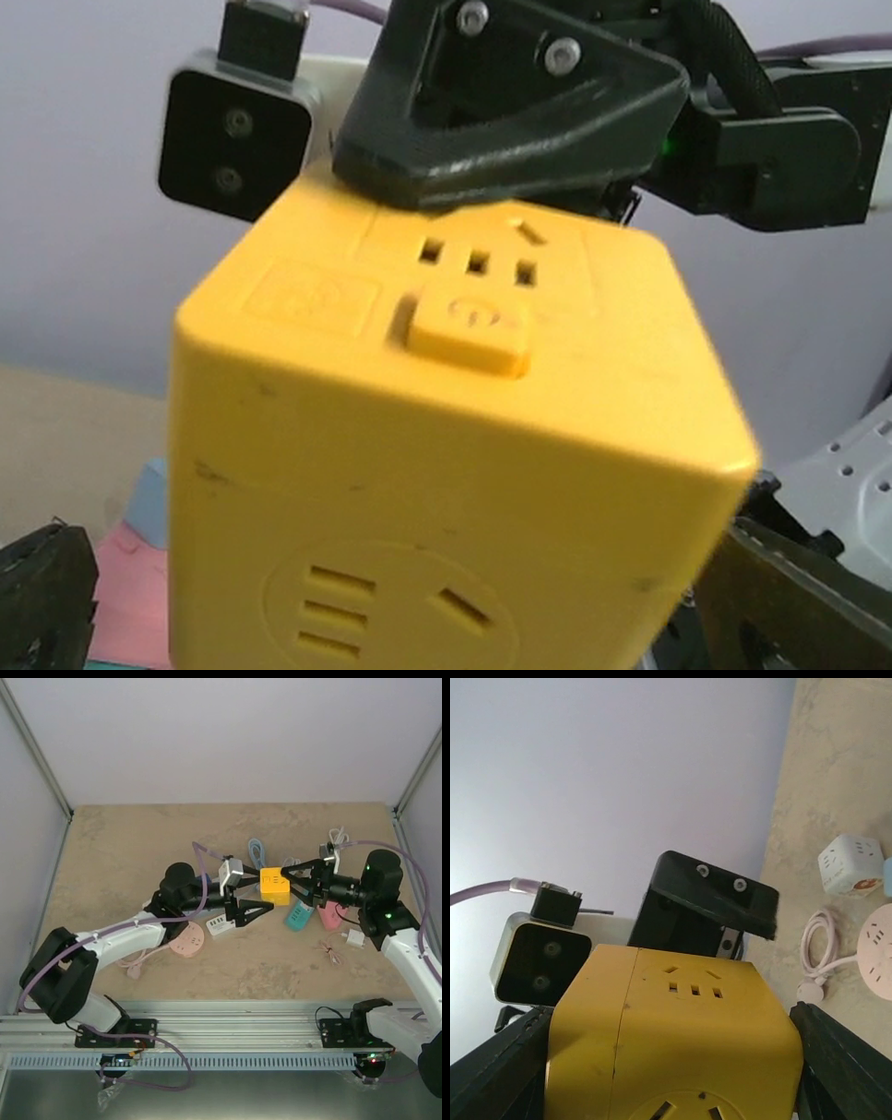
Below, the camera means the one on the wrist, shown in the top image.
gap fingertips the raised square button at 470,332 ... 4.5 cm
